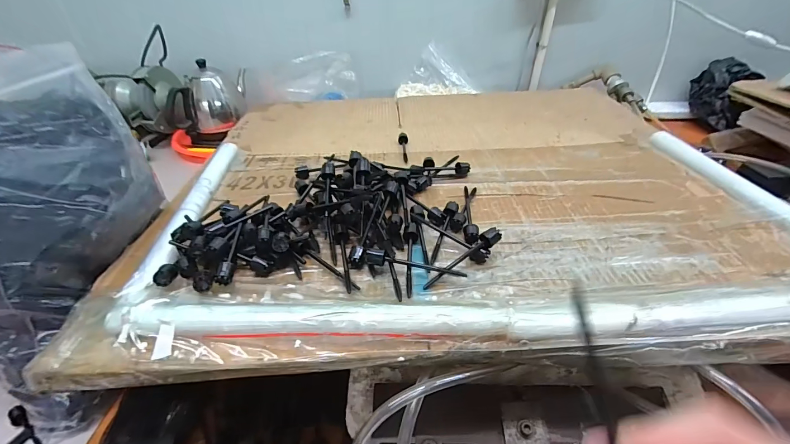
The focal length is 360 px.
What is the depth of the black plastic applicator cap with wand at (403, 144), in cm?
53.1
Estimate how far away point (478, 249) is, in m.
0.311
